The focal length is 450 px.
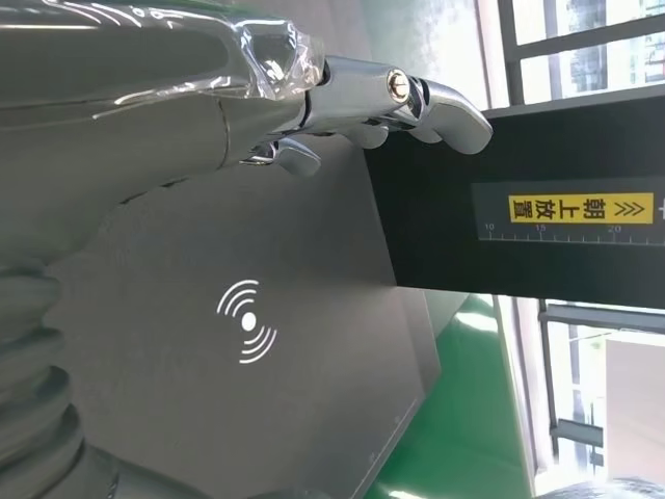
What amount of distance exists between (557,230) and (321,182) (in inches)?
7.11

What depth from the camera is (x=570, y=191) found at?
29.4cm

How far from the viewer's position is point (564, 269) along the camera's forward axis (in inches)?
12.71

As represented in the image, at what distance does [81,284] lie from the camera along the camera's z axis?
8.18 inches

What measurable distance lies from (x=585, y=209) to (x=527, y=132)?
0.07m

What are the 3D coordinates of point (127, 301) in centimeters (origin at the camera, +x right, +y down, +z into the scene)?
(-9.9, 2.6, 22.6)

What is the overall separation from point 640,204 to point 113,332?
0.31 metres

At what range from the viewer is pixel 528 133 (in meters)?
0.30

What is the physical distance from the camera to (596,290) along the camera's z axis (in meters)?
0.32

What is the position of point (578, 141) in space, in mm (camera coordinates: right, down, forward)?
(160, -70, 277)

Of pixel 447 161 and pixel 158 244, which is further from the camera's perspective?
pixel 447 161

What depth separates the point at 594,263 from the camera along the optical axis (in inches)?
12.07

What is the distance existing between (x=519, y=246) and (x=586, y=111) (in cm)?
11.1

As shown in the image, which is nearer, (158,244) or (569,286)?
(158,244)

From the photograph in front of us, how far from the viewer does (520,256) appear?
34.0cm

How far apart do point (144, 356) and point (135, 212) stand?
0.07 meters

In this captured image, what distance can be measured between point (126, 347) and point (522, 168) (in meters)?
0.27

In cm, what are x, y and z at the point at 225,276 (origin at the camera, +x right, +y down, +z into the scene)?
(-6.4, 1.6, 28.1)

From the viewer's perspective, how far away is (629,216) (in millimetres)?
278

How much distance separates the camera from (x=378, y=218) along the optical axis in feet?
1.35
